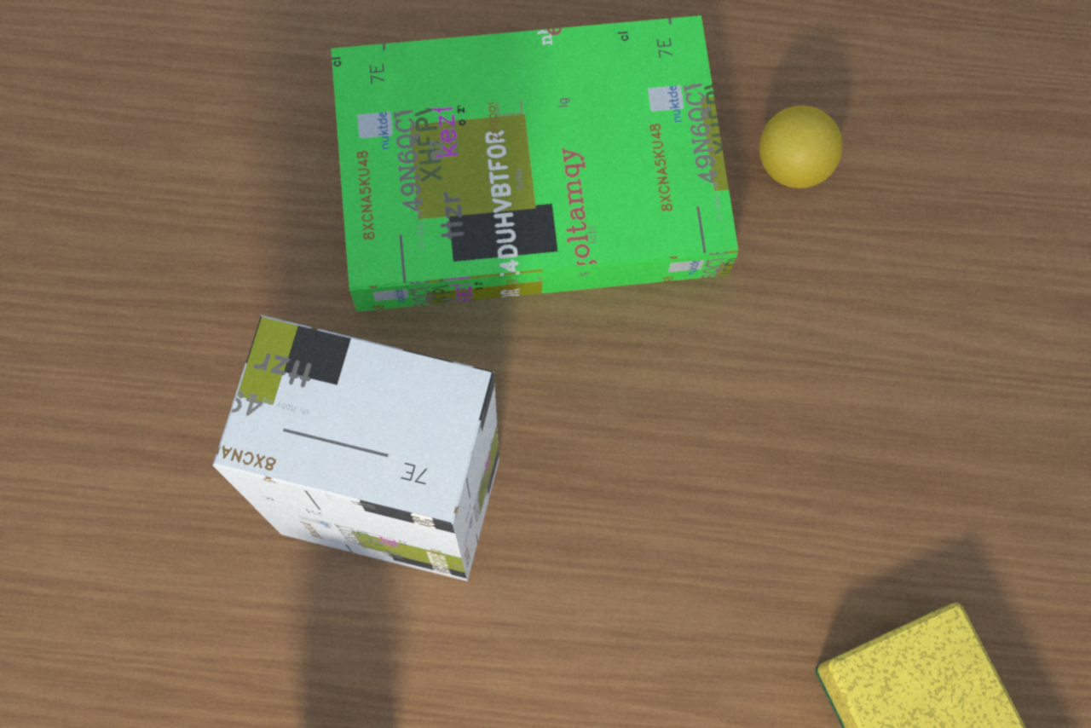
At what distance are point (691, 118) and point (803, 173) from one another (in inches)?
2.51

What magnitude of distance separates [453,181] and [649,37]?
0.130m

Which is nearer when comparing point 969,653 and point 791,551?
point 969,653

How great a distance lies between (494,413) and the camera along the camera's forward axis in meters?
0.605

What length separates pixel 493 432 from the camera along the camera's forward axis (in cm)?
62.1

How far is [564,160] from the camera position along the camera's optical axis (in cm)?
71.6

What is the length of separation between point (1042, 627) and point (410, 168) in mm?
388

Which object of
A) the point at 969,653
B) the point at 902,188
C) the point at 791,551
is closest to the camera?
the point at 969,653

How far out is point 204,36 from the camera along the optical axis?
0.770 metres

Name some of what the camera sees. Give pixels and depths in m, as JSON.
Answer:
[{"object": "book", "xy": [530, 163], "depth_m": 0.715}, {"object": "box", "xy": [363, 446], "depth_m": 0.539}]

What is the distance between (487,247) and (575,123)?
0.268 ft

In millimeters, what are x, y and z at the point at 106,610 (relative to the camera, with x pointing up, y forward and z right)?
(-120, 682, -213)

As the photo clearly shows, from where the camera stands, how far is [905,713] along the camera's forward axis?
64.2 centimetres

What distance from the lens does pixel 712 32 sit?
0.776 metres

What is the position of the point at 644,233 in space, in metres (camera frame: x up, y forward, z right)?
(0.066, 0.706, 0.050)

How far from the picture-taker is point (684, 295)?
733mm

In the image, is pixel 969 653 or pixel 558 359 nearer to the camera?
pixel 969 653

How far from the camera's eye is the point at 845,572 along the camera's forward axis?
695 mm
